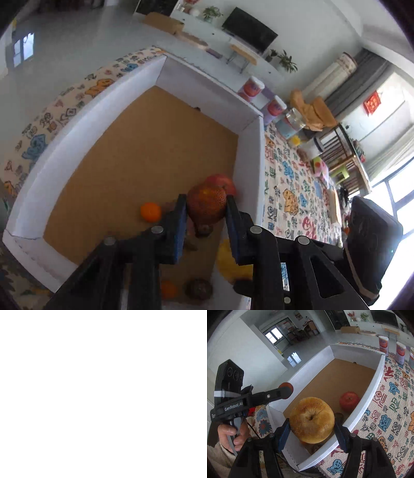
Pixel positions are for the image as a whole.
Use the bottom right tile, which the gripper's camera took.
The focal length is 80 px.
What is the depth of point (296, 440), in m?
0.27
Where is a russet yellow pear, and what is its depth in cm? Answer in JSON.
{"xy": [312, 420], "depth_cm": 9.2}
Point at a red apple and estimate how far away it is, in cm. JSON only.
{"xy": [349, 401], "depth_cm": 21.4}
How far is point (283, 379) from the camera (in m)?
1.93
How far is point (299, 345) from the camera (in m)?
3.14
